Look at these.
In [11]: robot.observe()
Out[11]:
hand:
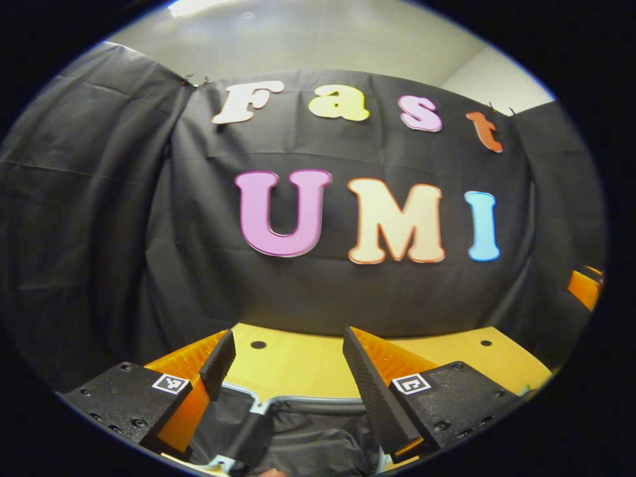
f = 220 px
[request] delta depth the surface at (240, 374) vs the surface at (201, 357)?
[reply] Approximately 314 millimeters.
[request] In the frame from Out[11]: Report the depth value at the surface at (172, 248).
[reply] Approximately 682 millimeters.
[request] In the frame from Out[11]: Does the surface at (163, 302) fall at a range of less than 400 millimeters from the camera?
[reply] No.
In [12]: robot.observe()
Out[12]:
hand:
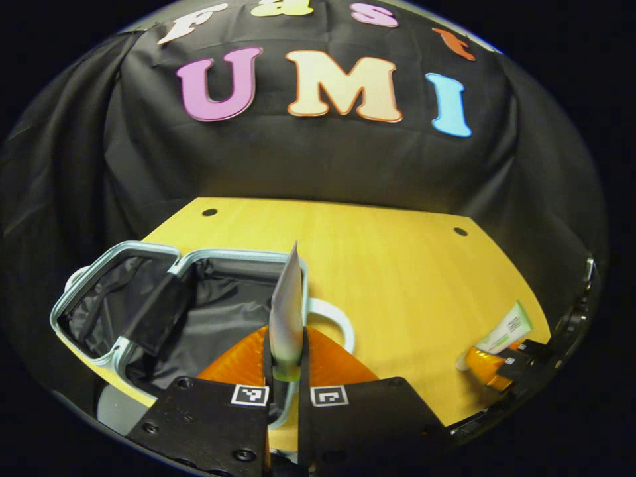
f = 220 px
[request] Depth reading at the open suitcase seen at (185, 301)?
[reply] Approximately 281 millimeters.
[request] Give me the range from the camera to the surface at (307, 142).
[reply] Approximately 579 millimeters.
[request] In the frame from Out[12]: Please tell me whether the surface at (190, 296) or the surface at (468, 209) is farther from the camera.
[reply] The surface at (468, 209).
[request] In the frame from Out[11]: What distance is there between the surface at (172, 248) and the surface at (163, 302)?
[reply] Approximately 269 millimeters.
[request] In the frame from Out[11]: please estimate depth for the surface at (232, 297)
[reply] Approximately 690 millimeters.
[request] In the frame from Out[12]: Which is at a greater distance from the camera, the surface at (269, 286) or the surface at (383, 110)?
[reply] The surface at (383, 110).
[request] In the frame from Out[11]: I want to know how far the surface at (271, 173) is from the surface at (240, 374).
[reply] Approximately 679 millimeters.
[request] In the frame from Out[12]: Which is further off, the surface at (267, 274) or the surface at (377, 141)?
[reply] The surface at (377, 141).
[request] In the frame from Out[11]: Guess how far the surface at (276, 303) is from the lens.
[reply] Approximately 680 millimeters.
